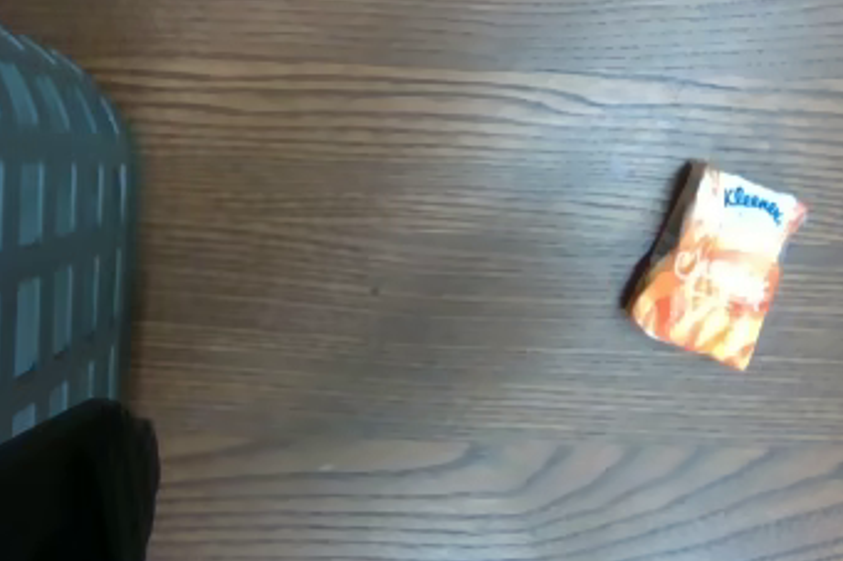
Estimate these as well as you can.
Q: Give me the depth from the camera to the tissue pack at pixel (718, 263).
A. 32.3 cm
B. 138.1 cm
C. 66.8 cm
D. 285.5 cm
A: A
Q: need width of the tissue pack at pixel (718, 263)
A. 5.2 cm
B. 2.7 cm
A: A
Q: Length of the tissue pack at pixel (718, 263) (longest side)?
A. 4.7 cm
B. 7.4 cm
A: B
